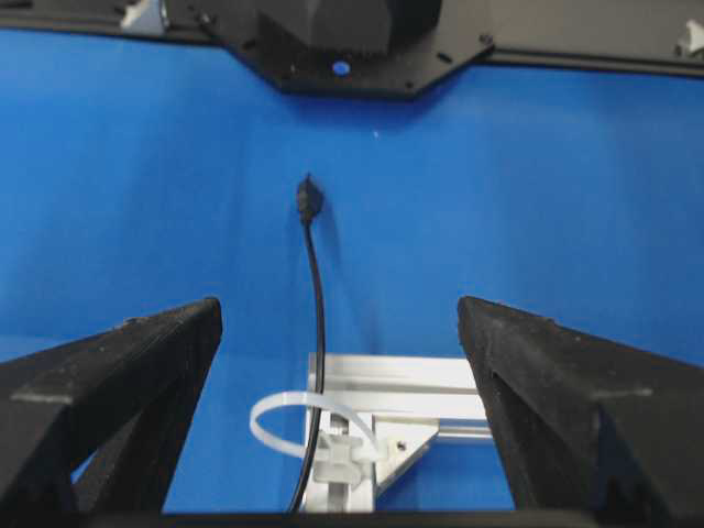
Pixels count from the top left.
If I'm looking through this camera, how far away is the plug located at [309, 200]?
393 millimetres
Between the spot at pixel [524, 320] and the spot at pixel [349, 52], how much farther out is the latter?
346 millimetres
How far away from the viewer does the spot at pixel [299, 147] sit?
440 millimetres
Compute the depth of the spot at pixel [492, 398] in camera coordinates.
135 millimetres
